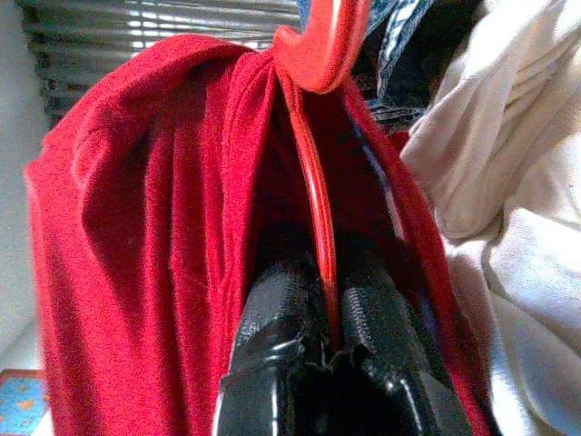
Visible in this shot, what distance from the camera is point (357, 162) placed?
0.325ft

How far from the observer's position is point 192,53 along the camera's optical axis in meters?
0.12

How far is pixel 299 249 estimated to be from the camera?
76 millimetres

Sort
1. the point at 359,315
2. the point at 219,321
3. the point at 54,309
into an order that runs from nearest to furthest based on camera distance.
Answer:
the point at 359,315 → the point at 219,321 → the point at 54,309

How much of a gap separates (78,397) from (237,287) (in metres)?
0.07

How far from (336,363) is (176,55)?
0.10 m

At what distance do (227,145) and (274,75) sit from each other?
2.1 centimetres

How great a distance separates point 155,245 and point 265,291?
4.5 centimetres

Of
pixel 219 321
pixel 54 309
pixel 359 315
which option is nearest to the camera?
pixel 359 315

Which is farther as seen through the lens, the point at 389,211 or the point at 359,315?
the point at 389,211

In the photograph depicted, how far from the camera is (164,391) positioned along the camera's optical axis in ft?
0.30

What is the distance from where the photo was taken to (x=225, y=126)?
97 millimetres

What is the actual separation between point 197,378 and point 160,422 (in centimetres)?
1.6

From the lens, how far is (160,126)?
4.36 inches

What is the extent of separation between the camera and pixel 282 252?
75 millimetres

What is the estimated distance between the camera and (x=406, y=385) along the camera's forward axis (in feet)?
0.18

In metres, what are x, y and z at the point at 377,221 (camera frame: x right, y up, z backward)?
(0.024, -0.001, -0.102)

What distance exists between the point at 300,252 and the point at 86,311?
7.1 centimetres

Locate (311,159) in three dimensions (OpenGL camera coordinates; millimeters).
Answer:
(5, 12, -77)

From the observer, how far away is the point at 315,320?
2.42 inches

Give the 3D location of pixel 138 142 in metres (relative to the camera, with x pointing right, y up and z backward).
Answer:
(-0.046, 0.023, -0.111)

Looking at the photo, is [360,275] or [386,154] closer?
[360,275]

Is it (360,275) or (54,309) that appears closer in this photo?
(360,275)
